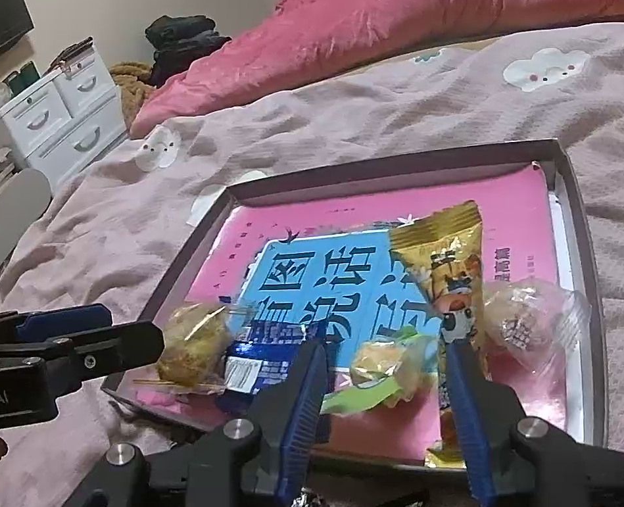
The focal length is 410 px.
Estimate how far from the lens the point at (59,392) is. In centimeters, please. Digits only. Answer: 12
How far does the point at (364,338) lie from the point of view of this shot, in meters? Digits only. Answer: 0.23
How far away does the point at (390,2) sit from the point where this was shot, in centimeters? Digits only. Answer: 60
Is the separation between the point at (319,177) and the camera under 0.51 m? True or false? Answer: True.
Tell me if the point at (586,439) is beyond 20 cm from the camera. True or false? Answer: False.
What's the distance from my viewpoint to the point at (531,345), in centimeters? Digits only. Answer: 14
